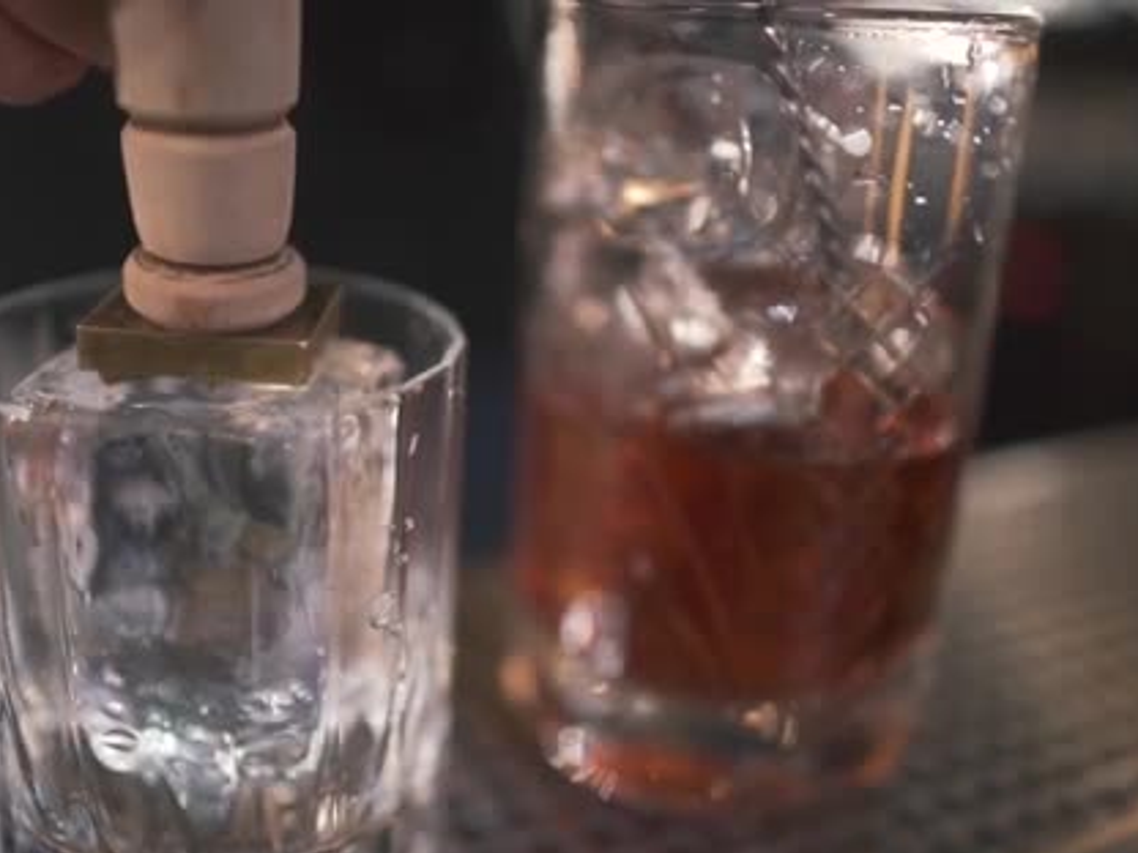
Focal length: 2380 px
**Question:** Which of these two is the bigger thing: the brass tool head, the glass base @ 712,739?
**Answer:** glass base

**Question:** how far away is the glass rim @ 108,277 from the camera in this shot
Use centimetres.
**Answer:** 43.9

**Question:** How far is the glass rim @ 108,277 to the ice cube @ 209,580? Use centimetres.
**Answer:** 8.1

